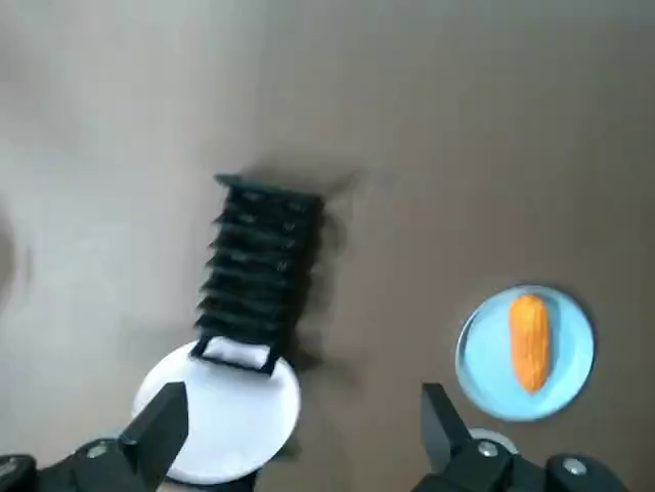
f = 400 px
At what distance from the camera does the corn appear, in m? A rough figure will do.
0.52
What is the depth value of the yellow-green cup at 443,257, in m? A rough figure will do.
no yellow-green cup in view
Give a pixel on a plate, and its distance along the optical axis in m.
481,359, 0.55 m
